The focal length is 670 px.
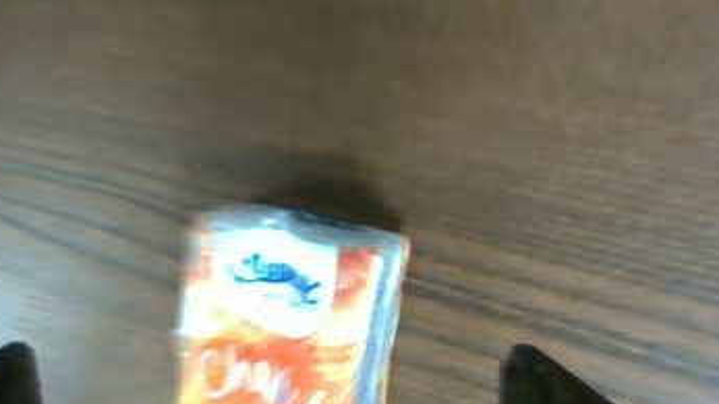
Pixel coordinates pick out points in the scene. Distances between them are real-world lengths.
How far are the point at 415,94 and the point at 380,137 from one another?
1.5 centimetres

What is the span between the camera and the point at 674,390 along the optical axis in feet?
0.57

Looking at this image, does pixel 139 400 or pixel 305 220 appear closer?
pixel 305 220

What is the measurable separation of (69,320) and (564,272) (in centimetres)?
15.6

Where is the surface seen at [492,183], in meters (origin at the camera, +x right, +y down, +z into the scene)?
(0.033, -0.005, 0.178)

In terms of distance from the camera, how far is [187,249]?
0.671 feet

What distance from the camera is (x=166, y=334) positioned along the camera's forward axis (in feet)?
0.69

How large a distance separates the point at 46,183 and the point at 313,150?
0.10 meters

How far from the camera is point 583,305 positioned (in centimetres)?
17.7

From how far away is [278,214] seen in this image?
18.4 centimetres

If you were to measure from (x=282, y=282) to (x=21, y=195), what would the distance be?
11.3 cm

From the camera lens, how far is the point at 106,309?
0.22 metres

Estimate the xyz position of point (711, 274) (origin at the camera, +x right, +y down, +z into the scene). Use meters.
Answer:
(0.080, 0.016, 0.169)

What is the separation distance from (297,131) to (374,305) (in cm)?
5.5

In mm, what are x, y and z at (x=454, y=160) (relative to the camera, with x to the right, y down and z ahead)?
(24, -11, 180)

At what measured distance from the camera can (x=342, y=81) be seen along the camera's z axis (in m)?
0.18

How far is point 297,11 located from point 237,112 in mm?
34

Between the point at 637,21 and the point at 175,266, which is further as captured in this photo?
the point at 175,266

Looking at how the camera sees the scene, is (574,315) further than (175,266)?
No

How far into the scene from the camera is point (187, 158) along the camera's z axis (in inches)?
7.91

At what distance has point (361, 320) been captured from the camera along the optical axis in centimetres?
16.4
